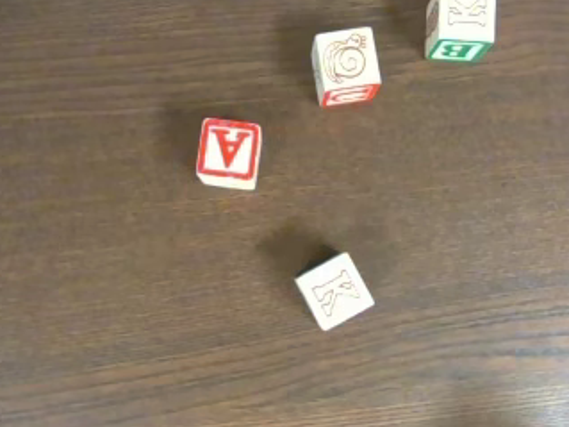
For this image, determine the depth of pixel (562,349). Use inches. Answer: 12.7 in.
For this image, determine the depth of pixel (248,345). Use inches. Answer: 12.5 in.
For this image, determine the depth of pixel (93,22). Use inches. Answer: 13.4 in.
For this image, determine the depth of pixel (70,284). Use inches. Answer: 12.6 in.
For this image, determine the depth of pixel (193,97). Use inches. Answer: 13.2 in.
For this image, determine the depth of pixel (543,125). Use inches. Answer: 13.3 in.
